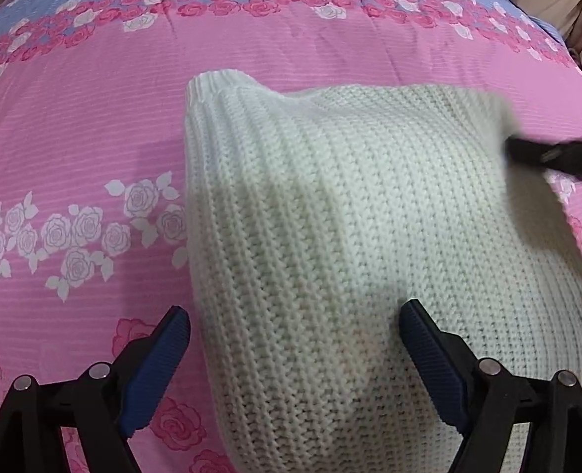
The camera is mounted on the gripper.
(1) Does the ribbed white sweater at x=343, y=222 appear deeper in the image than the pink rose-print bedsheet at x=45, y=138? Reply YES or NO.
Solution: NO
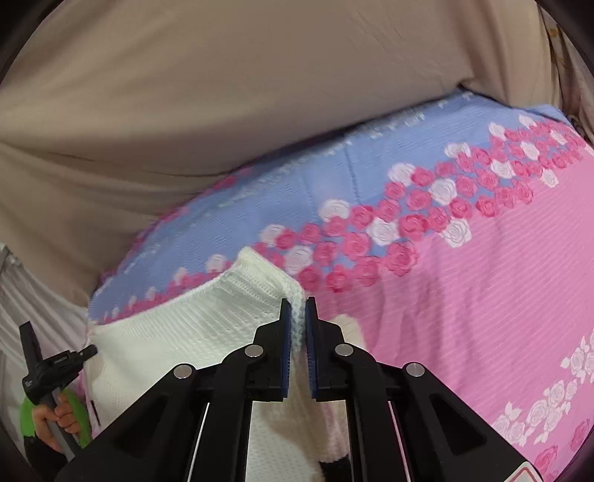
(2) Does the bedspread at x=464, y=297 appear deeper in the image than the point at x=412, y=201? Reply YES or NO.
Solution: NO
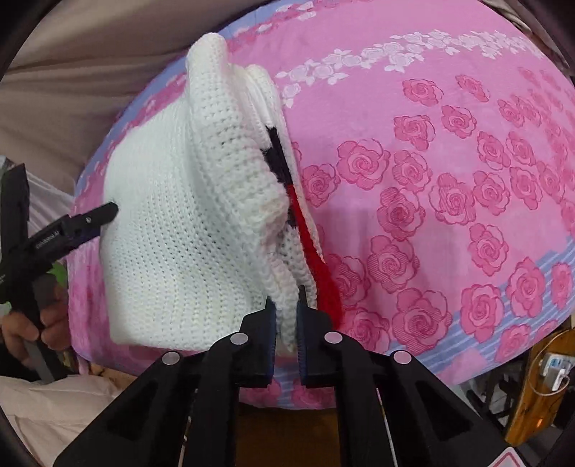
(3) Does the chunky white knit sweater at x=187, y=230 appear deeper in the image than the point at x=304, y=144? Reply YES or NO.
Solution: NO
